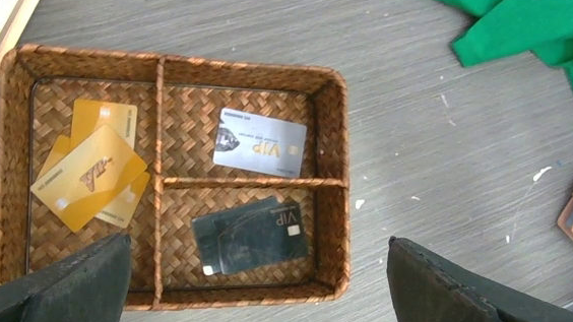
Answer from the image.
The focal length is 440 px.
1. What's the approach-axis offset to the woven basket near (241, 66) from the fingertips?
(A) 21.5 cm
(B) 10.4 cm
A
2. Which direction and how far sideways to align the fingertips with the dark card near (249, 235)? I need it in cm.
Left: 1.2 cm.
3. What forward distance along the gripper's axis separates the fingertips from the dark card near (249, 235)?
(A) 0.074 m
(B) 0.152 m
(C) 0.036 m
B
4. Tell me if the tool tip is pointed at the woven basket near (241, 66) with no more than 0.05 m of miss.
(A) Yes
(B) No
B
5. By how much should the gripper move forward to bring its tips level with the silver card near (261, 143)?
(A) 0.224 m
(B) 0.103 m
A
